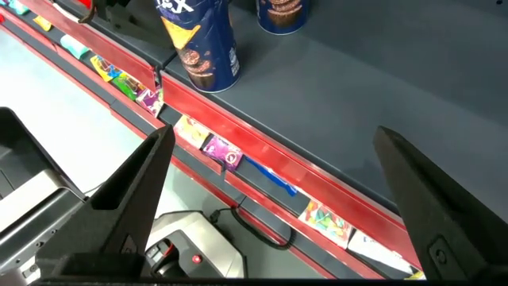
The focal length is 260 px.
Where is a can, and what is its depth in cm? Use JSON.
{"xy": [196, 22], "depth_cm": 21.1}
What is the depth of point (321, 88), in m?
0.303
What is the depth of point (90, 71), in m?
0.927
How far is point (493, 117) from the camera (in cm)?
27.1
